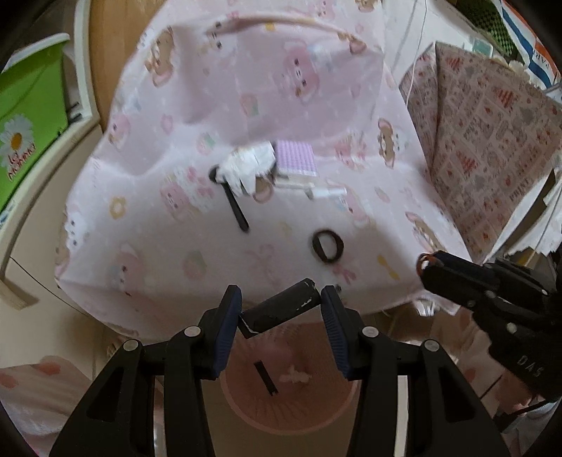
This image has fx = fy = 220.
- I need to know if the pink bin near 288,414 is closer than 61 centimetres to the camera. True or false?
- true
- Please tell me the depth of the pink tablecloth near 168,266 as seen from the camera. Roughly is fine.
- about 18 centimetres
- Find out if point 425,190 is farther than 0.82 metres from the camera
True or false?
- false
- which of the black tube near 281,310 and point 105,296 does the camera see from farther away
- point 105,296
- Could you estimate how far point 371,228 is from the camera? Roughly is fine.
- about 25 centimetres
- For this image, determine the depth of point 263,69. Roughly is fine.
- about 21 centimetres
